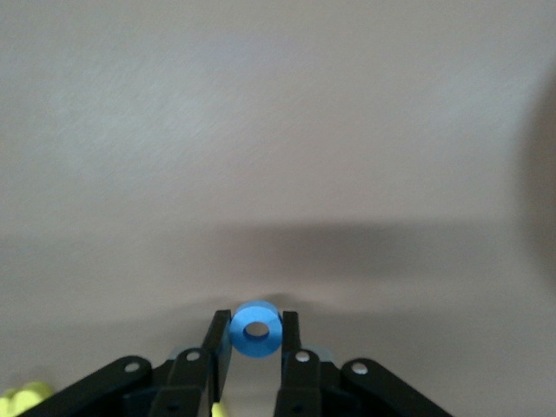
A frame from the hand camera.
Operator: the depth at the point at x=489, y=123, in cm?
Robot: 18.5
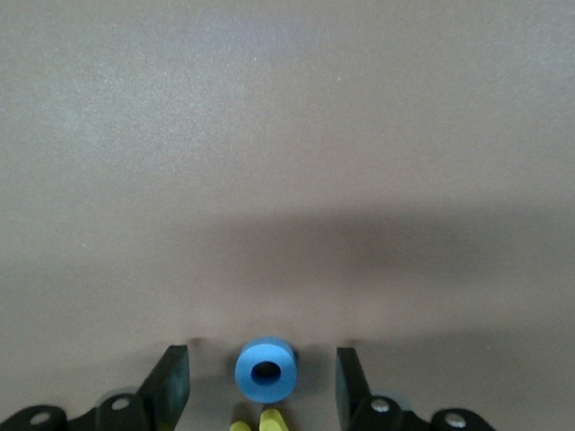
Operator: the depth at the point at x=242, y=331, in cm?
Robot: 16.6
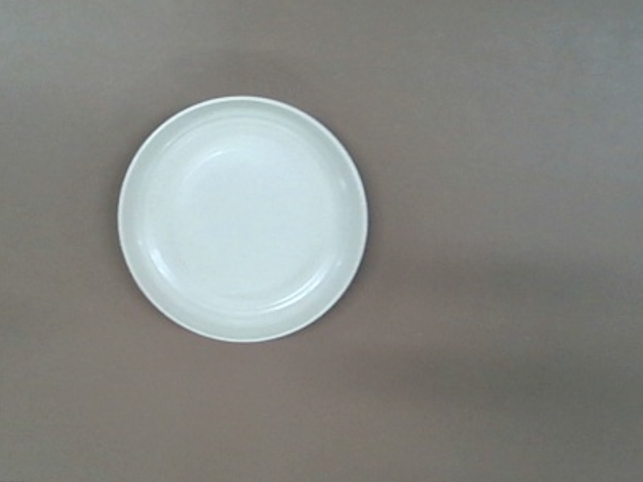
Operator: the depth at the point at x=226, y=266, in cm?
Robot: 52.5
